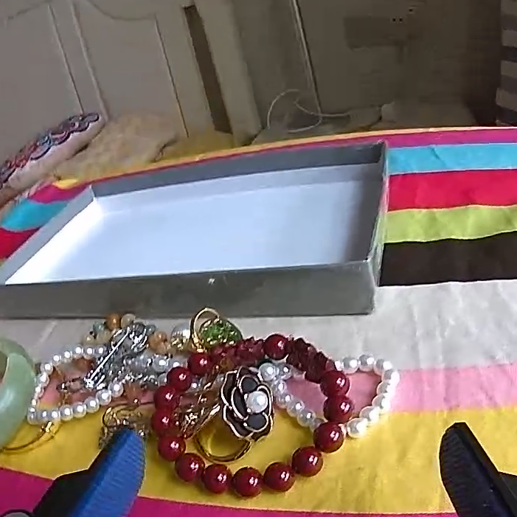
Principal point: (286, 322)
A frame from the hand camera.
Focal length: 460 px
Question: x, y, z in mm of the black flower brooch relative to the camera (x right, y down, z forward)?
Answer: -18, 32, 172

